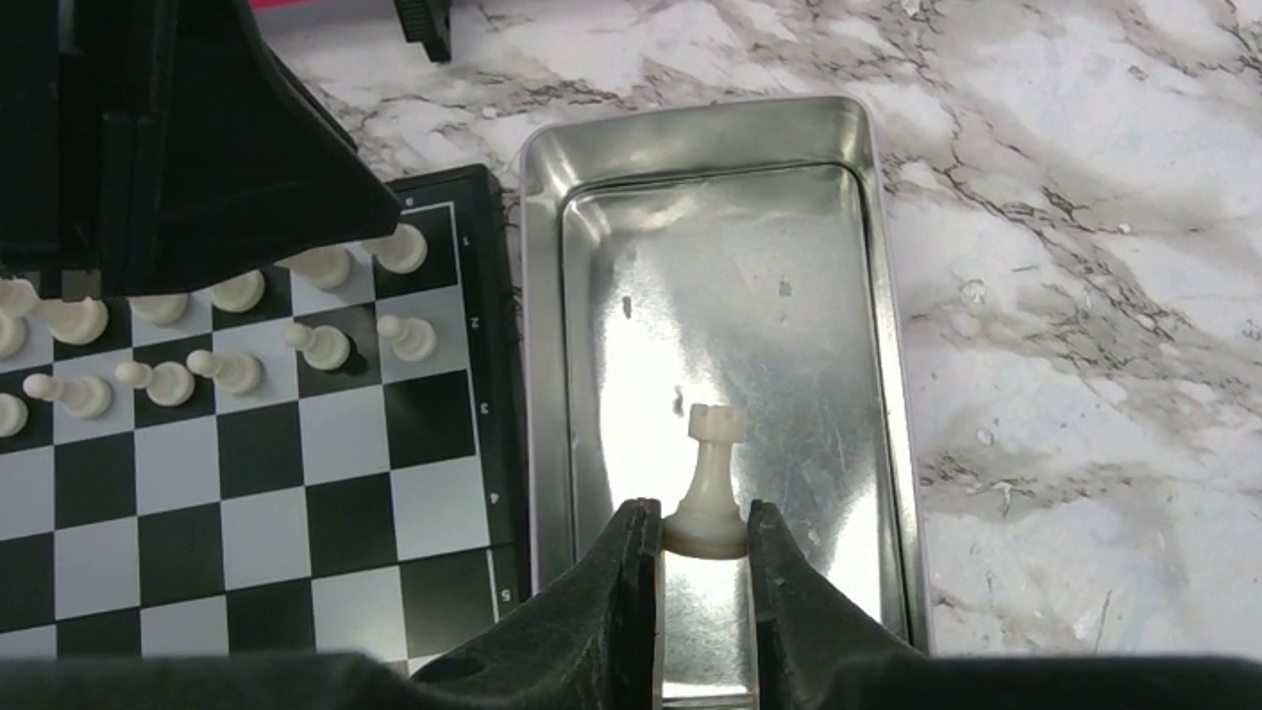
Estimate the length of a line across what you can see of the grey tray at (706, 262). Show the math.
True size ≈ 13.6 cm
Edges: (528, 395), (899, 371)
Size in the image = √((899 − 528)² + (395 − 371)²) = 372 px
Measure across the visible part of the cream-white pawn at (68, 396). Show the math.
True size ≈ 2.9 cm
Edges: (29, 395), (111, 398)
Size in the image = √((111 − 29)² + (398 − 395)²) = 82 px
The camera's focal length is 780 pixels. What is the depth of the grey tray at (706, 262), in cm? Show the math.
Distance = focal length × true size ÷ size in the image = 780 × 13.6 ÷ 372 = 28.5 cm
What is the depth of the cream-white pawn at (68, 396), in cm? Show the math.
Distance = focal length × true size ÷ size in the image = 780 × 2.9 ÷ 82 = 27.6 cm
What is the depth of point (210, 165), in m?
0.18
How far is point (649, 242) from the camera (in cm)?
29.3
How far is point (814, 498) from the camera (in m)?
0.27
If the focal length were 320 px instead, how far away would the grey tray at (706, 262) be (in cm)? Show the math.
Distance = focal length × true size ÷ size in the image = 320 × 13.6 ÷ 372 = 11.7 cm
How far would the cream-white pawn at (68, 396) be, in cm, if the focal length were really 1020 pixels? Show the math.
Distance = focal length × true size ÷ size in the image = 1020 × 2.9 ÷ 82 = 36.1 cm
